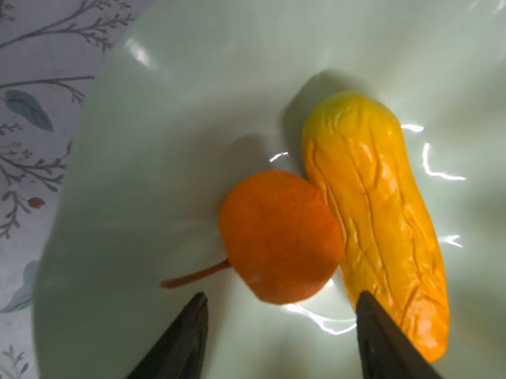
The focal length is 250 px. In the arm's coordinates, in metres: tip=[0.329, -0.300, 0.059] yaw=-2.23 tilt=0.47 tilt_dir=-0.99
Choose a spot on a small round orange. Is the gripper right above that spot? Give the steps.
Small round orange: at (281, 237)
Spot straight below the gripper: (266, 262)
Gap right in the image ≈ 0.000 m
Gap up in the image ≈ 0.026 m
Image right, in the arm's axes = (cos(yaw), sin(yaw)) = (cos(-2.23), sin(-2.23)) = (-0.612, -0.790)
Image up, in the arm's axes = (-sin(yaw), cos(yaw)) = (0.790, -0.612)
Move = gap right × image right + gap up × image up = 0.000 × (-0.612, -0.790) + 0.026 × (0.790, -0.612) = (0.021, -0.016) m
Target = tip + move = (0.329, -0.300) + (0.021, -0.016) = (0.350, -0.316) m
Distance to move = √(0.021² + (-0.016)²) = 0.026 m
Lined up (within 0.02 m)? 0.026 ≥ 0.02, so no
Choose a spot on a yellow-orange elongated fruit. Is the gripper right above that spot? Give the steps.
Yellow-orange elongated fruit: at (376, 218)
Spot straight below the gripper: (266, 262)
Gap right in the image ≈ 0.039 m
Gap up in the image ≈ 0.030 m
Image right, in the arm's axes = (cos(yaw), sin(yaw)) = (cos(-2.23), sin(-2.23)) = (-0.612, -0.790)
Image up, in the arm's axes = (-sin(yaw), cos(yaw)) = (0.790, -0.612)
Move = gap right × image right + gap up × image up = 0.039 × (-0.612, -0.790) + 0.030 × (0.790, -0.612) = (0.000, -0.049) m
Target = tip + move = (0.329, -0.300) + (0.000, -0.049) = (0.329, -0.349) m
Distance to move = √(0.000² + (-0.049)²) = 0.049 m
Lined up (within 0.02 m)? 0.049 ≥ 0.02, so no
